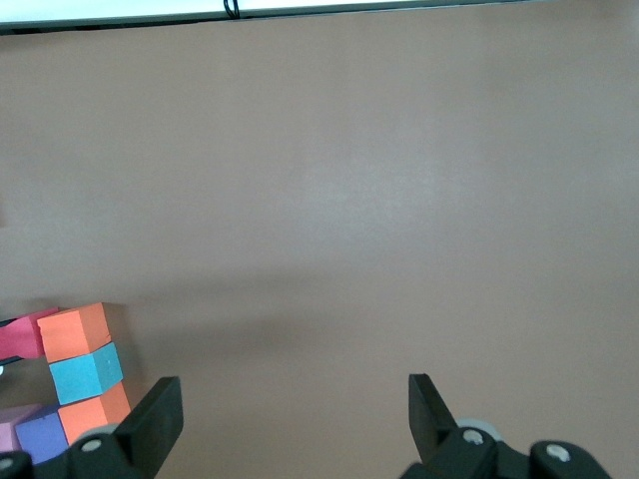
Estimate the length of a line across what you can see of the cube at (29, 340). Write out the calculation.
Physical span: about 6.0 cm
Edges: (28, 314), (30, 358)
Apparent span = sqrt((30 - 28)^2 + (358 - 314)^2) = 44 px
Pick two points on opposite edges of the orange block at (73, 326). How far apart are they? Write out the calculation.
Physical span: about 6.2 cm
Edges: (69, 310), (80, 354)
Apparent span = sqrt((80 - 69)^2 + (354 - 310)^2) = 45 px
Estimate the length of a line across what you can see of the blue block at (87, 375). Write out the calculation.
Physical span: about 5.6 cm
Edges: (81, 356), (94, 395)
Apparent span = sqrt((94 - 81)^2 + (395 - 356)^2) = 41 px
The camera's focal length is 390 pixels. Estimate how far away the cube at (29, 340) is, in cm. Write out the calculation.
Depth = focal length * physical span / apparent span = 390 * 6.0 / 44 = 53.2 cm
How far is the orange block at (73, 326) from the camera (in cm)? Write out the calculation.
Depth = focal length * physical span / apparent span = 390 * 6.2 / 45 = 53.7 cm
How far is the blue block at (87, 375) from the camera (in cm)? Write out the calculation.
Depth = focal length * physical span / apparent span = 390 * 5.6 / 41 = 53.3 cm
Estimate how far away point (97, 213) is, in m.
0.58
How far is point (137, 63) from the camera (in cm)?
57.4
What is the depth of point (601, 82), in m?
0.59
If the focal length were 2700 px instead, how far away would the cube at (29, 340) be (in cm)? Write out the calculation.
Depth = focal length * physical span / apparent span = 2700 * 6.0 / 44 = 368.2 cm
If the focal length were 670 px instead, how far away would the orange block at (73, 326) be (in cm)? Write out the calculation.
Depth = focal length * physical span / apparent span = 670 * 6.2 / 45 = 92.3 cm
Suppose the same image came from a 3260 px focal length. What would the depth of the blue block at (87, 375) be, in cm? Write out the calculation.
Depth = focal length * physical span / apparent span = 3260 * 5.6 / 41 = 445.3 cm
